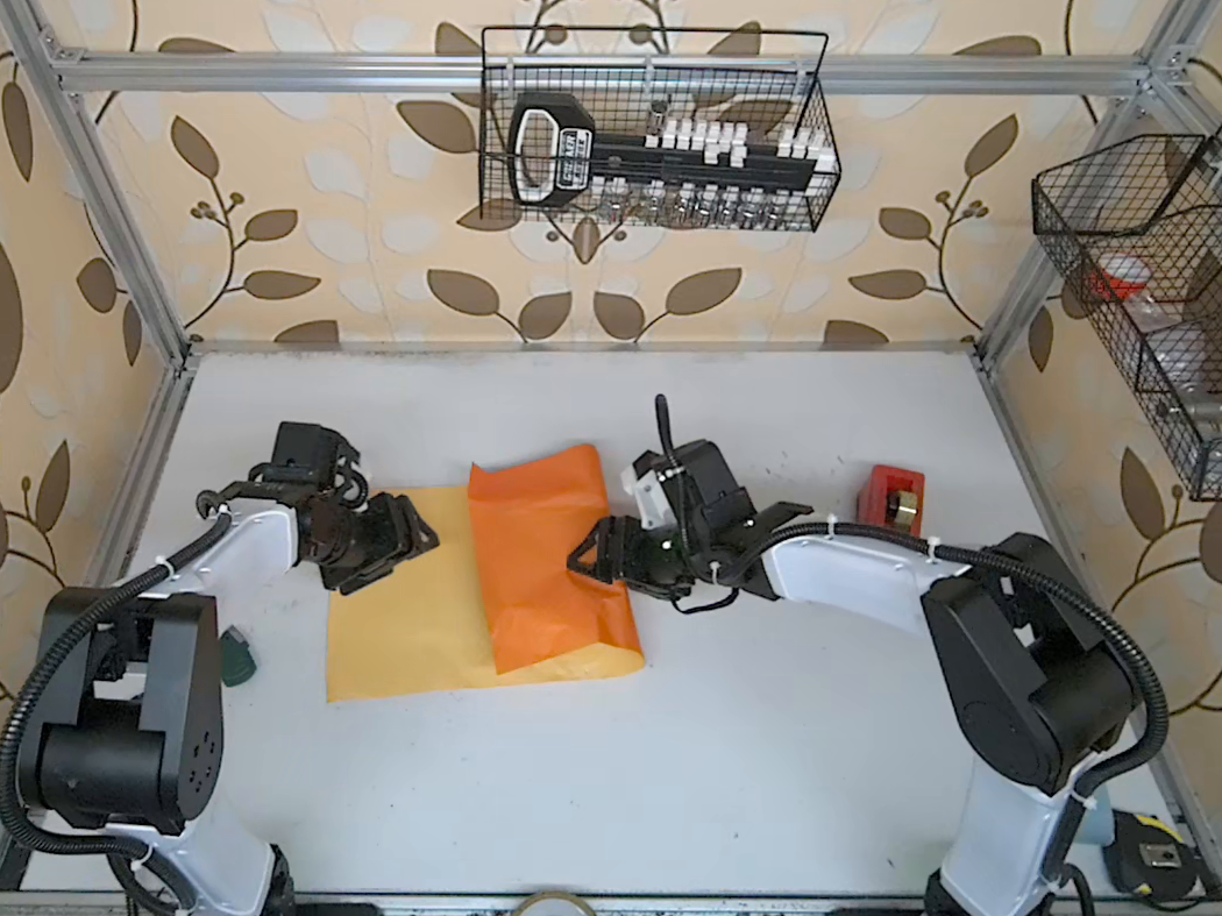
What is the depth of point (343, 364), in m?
1.220
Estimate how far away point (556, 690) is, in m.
0.915
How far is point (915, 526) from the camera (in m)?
0.969
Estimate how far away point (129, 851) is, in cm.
52.8
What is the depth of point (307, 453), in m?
0.764
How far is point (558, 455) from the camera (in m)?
1.043
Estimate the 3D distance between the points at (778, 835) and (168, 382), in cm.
99.5
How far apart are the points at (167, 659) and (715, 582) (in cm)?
43.8
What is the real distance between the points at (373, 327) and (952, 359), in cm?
83.0
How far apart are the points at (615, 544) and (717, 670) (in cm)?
19.8
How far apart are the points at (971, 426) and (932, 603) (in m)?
0.720
